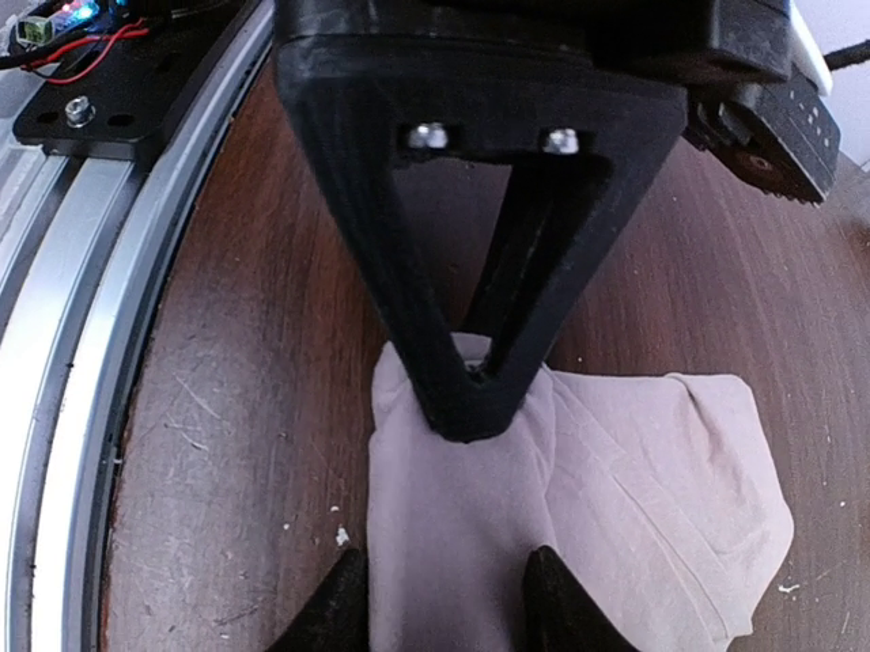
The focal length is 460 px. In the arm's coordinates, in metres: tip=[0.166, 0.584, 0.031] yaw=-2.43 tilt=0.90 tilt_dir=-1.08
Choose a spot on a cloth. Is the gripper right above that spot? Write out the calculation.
Cloth: at (642, 476)
Spot straight below the gripper: (447, 571)
Error right in the image ≈ 0.064 m
Error up in the image ≈ 0.022 m
Image right, in the arm's axes = (cos(yaw), sin(yaw)) = (cos(-2.43), sin(-2.43)) = (-0.757, -0.653)
Image up, in the arm's axes = (-sin(yaw), cos(yaw)) = (0.653, -0.757)
Move = error right · image right + error up · image up = 0.064 · (-0.757, -0.653) + 0.022 · (0.653, -0.757) = (-0.034, -0.058) m
Goal = tip + move = (0.166, 0.584) + (-0.034, -0.058) = (0.132, 0.526) m
Length of the move = √((-0.034)² + (-0.058)²) = 0.067 m
Lined up (within 0.02 m)? 0.067 ≥ 0.02, so no
